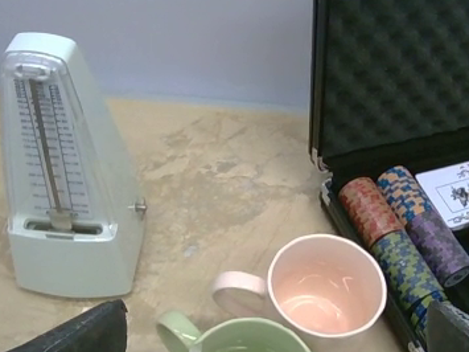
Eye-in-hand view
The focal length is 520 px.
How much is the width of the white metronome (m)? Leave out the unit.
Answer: 0.094
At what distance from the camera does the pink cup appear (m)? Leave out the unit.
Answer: 0.443
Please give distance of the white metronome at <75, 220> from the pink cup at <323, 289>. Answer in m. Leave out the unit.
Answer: 0.205
